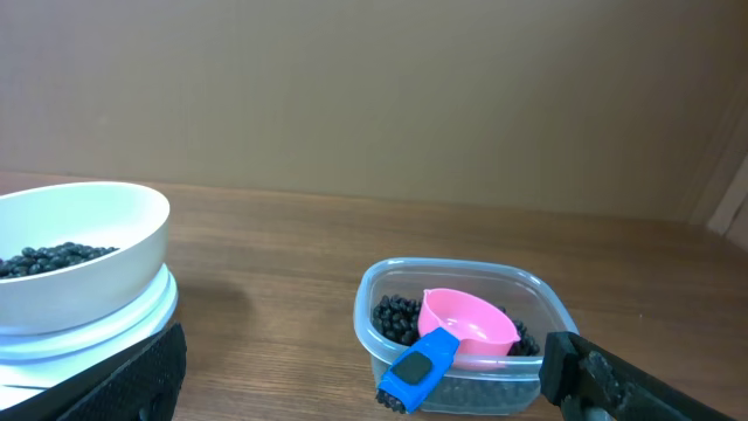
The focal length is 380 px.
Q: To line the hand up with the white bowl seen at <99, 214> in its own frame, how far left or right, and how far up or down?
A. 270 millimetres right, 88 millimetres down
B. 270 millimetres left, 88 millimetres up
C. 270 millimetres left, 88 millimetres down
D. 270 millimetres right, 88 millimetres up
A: C
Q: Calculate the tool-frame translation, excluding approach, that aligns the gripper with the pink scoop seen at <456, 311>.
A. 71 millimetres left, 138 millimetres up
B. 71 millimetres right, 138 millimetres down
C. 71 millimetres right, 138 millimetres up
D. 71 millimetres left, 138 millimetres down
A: B
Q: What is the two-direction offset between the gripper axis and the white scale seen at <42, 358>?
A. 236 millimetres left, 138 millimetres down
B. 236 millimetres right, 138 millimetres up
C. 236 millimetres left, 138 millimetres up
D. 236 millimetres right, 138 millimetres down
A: A
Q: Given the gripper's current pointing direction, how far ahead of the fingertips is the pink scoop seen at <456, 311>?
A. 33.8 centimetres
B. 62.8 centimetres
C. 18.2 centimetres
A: C
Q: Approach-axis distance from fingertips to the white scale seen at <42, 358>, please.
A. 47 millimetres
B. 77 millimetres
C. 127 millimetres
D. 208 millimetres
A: C
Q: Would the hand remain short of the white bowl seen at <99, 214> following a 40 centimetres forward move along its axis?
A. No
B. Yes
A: A
